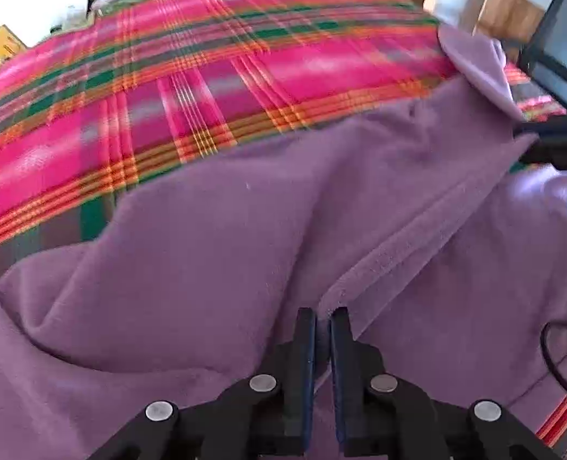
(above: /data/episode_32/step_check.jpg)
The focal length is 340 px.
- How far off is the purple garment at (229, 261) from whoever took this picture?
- 6.0 inches.
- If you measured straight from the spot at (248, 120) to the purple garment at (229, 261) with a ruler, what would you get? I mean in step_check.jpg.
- 5.8 inches.
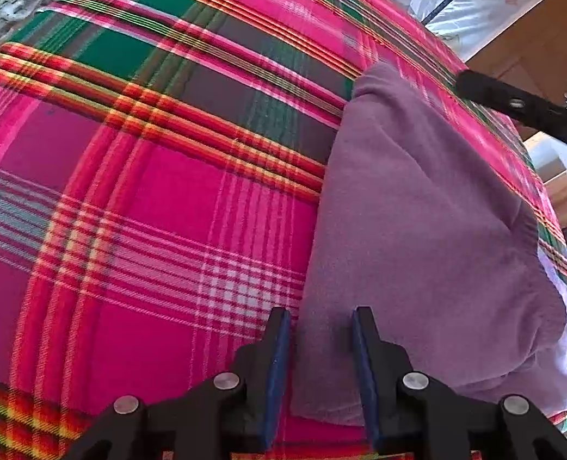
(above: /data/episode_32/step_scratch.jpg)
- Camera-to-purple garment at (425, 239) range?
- 6.5 inches.
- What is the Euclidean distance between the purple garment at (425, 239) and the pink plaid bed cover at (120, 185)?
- 5.8 inches.
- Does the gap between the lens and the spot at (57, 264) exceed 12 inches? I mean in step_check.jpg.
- No.
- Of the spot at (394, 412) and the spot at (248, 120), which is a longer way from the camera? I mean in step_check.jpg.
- The spot at (248, 120).
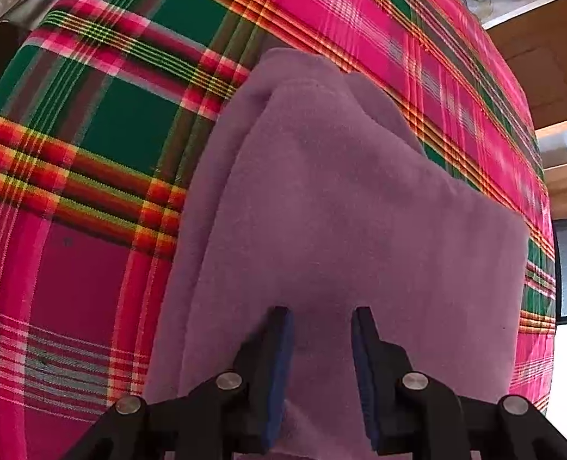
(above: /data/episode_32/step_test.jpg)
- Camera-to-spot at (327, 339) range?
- 4.8 inches.
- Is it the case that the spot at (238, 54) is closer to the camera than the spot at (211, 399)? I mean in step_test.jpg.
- No.
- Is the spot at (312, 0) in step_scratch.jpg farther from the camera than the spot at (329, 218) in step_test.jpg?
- Yes.
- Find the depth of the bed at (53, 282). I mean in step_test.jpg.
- 3.9 inches.
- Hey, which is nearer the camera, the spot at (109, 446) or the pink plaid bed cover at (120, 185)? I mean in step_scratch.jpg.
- The spot at (109, 446).
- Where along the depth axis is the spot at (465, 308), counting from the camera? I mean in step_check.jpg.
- 6.5 inches.
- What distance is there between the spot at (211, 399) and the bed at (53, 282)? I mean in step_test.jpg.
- 3.0 inches.
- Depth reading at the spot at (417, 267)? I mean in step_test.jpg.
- 5.5 inches.
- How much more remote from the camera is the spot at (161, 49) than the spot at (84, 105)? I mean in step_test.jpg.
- 0.8 inches.
